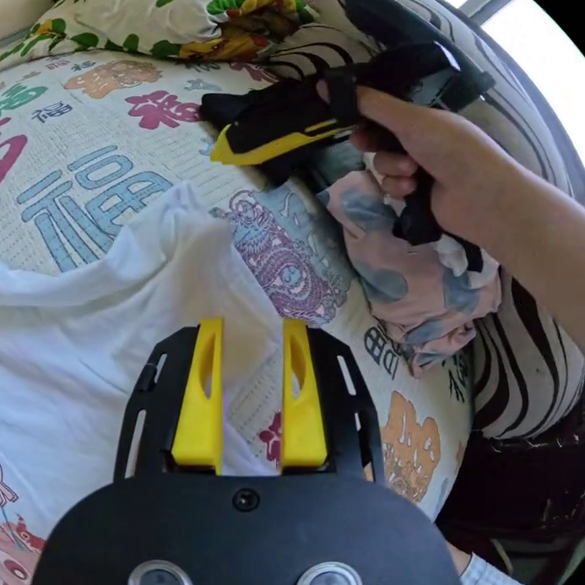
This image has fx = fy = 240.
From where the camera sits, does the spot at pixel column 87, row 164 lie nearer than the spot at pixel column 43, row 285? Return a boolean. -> False
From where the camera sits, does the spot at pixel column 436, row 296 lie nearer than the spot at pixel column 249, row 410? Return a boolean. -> False
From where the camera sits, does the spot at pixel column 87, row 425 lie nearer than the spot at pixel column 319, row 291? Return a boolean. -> True
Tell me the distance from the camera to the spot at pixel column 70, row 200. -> 14.0cm.
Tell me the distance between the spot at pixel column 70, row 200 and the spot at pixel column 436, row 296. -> 39.4cm.
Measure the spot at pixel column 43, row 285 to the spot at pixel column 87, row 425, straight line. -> 10.4cm.
